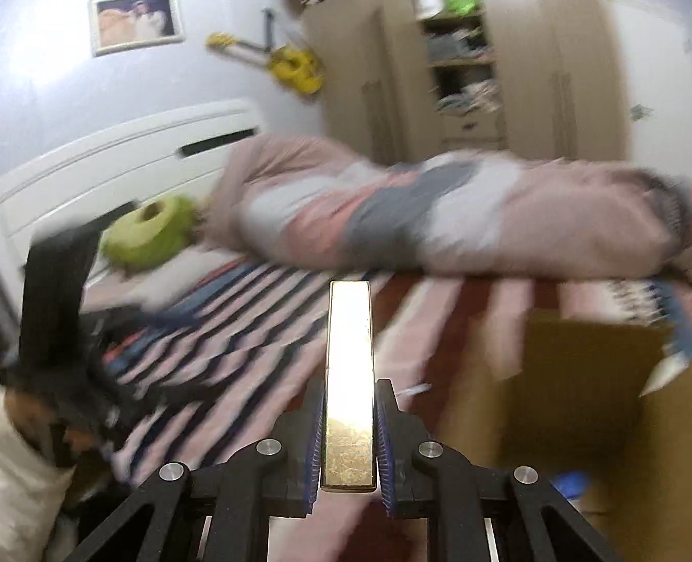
in the picture how much farther away the point at (x=461, y=109) is than the gold bar seen at (x=348, y=384)
(in centimeters) Answer: 163.4 cm.
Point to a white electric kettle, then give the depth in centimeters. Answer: Not found.
From this vantage point, how far off is the point at (x=382, y=148), in centimeters? Answer: 213.7 cm.
Which of the point at (x=490, y=112) and the point at (x=415, y=540) is at the greater distance from the camera? Answer: The point at (x=490, y=112).
